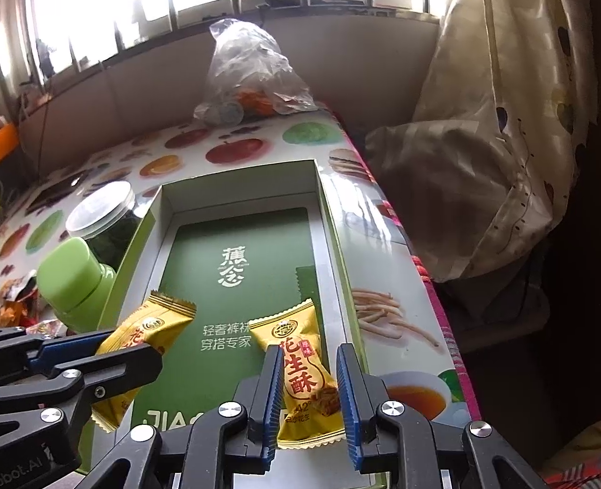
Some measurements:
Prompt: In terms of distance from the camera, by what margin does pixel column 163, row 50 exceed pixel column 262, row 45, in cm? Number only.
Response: 10.3

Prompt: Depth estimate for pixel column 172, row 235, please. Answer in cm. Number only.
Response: 24.7

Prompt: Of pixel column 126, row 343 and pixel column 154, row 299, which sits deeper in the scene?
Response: pixel column 154, row 299

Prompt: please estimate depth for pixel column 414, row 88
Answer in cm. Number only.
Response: 56.8

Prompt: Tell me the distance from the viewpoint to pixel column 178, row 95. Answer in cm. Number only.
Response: 55.0

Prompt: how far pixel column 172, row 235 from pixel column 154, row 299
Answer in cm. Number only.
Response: 12.1

